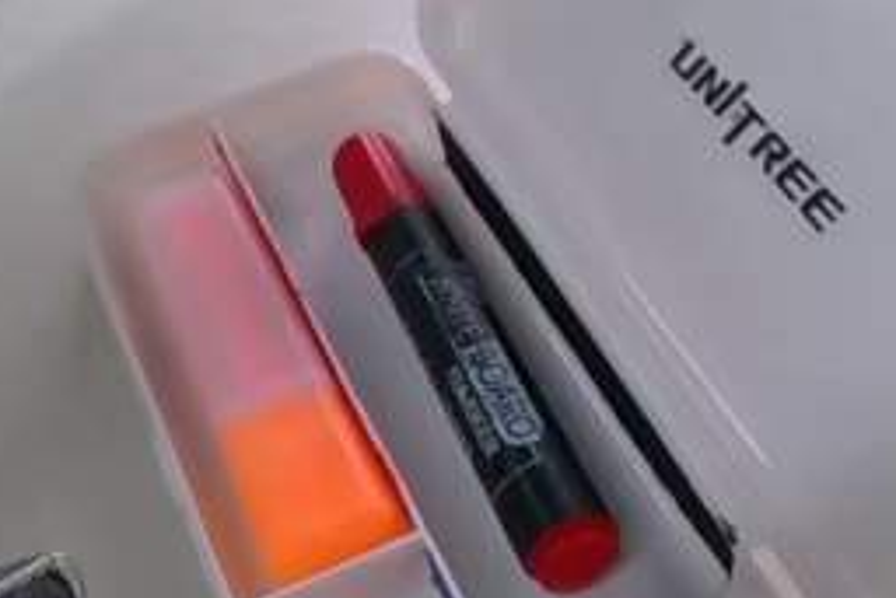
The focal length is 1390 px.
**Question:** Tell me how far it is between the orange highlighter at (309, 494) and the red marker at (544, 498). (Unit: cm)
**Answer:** The orange highlighter at (309, 494) and the red marker at (544, 498) are 4 cm apart.

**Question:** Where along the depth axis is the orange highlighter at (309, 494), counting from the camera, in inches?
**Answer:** The orange highlighter at (309, 494) is at a depth of 10 in.

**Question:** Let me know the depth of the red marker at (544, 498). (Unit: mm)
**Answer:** Along the camera's viewing axis, the red marker at (544, 498) is 239 mm out.

